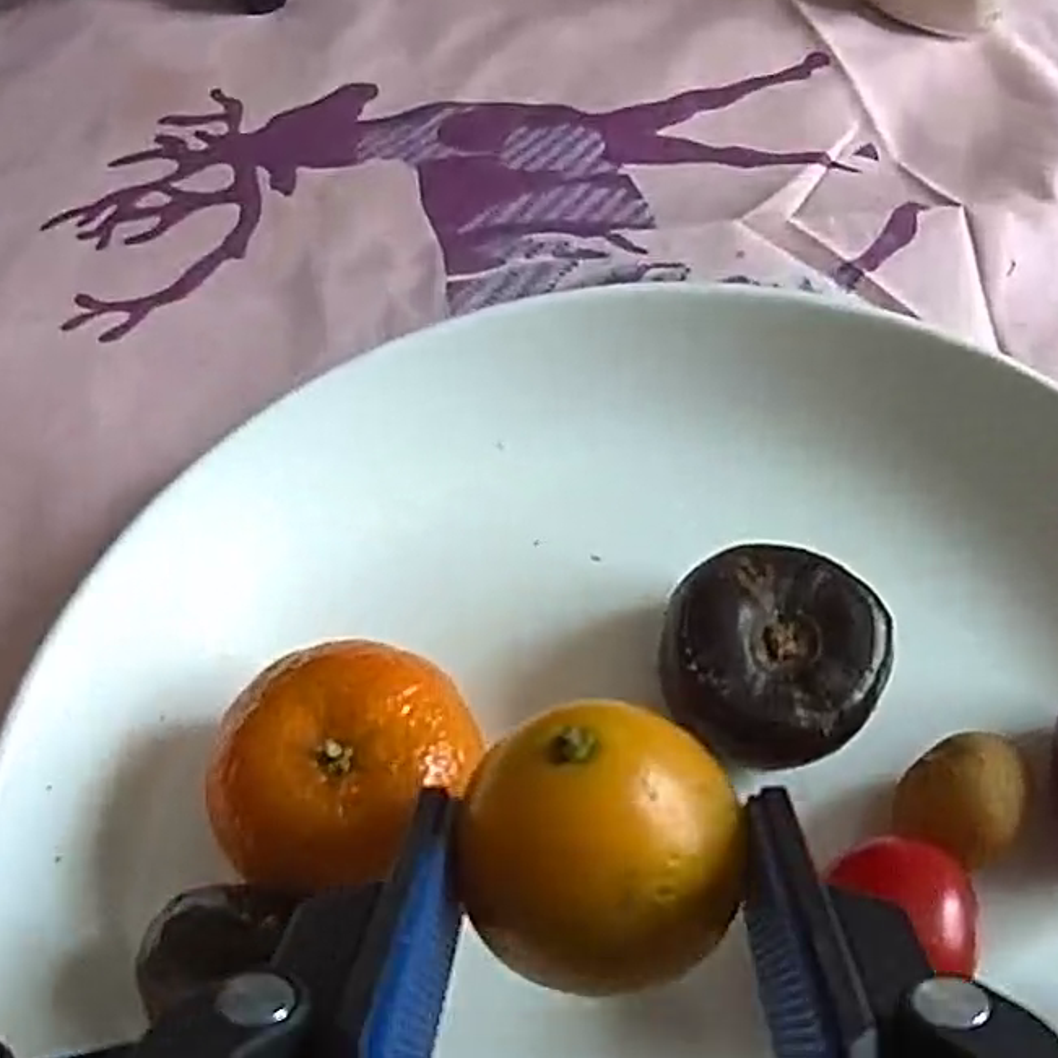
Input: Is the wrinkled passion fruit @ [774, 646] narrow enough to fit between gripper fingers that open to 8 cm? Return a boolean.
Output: True
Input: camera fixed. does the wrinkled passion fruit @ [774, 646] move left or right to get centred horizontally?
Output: Left
